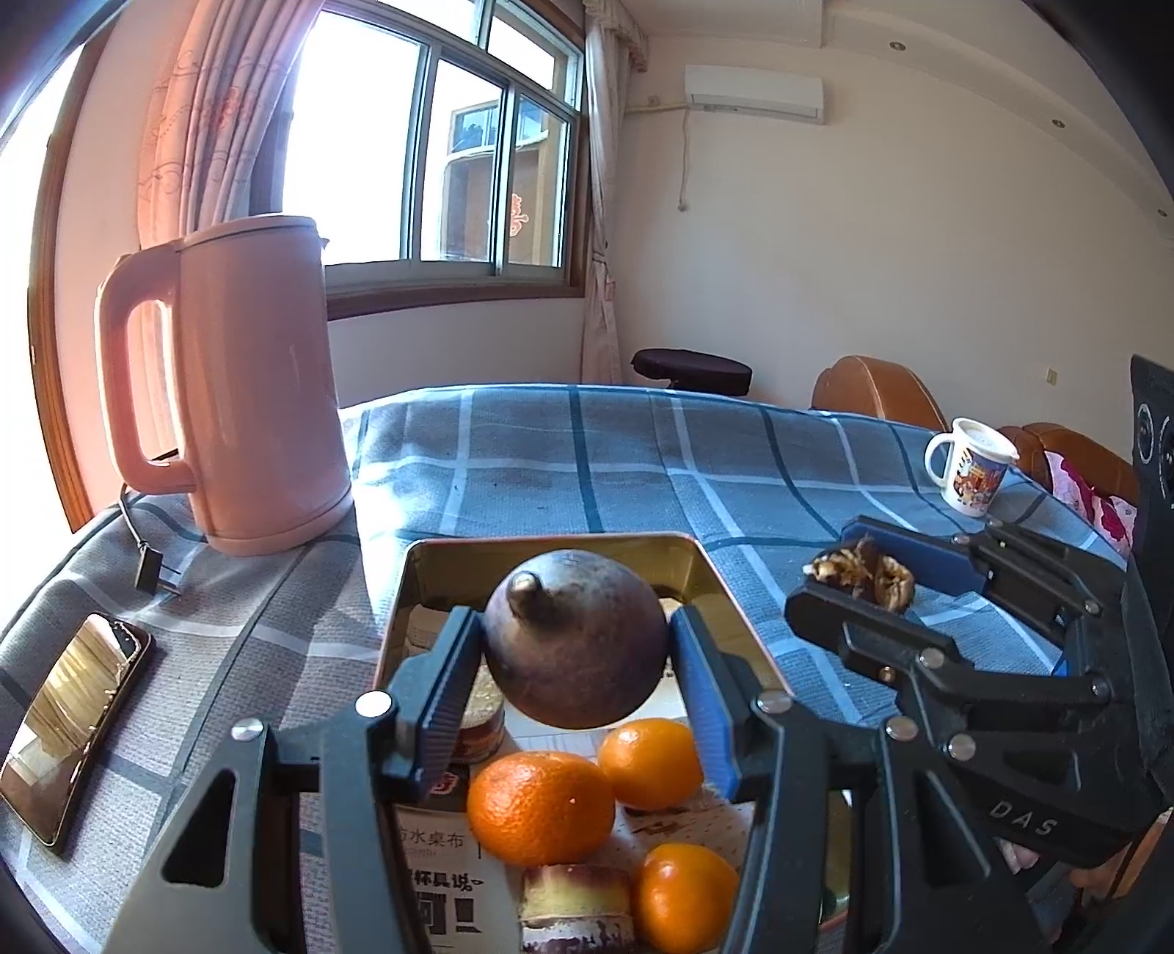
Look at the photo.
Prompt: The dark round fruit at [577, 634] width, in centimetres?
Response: 4.6cm

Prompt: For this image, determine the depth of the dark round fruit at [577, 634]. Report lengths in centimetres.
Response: 10.0cm

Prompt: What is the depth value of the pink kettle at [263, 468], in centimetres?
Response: 25.0cm

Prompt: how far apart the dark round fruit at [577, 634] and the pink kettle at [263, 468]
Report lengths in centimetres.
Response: 26.4cm

